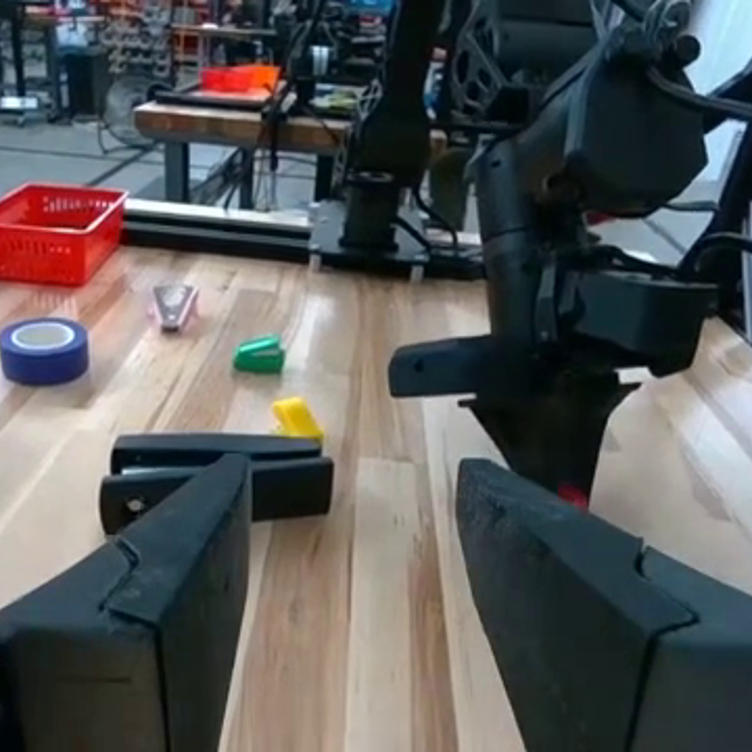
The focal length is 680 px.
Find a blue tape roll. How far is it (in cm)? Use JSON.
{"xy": [42, 343], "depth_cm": 47.6}
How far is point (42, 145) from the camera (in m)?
4.507
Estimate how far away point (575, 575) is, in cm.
7.0
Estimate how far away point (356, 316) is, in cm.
62.0
